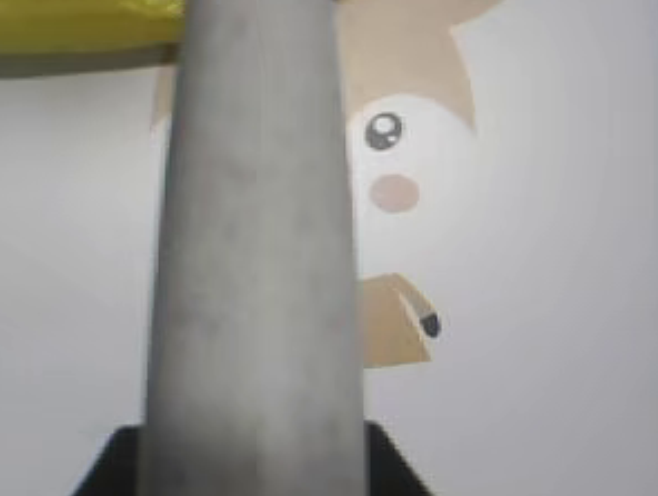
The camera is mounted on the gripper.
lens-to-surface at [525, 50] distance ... 30.6 centimeters.
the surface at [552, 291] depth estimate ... 30.1 centimeters.
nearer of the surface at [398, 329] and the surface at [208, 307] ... The surface at [208, 307].
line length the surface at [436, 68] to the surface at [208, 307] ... 22.5 centimeters.
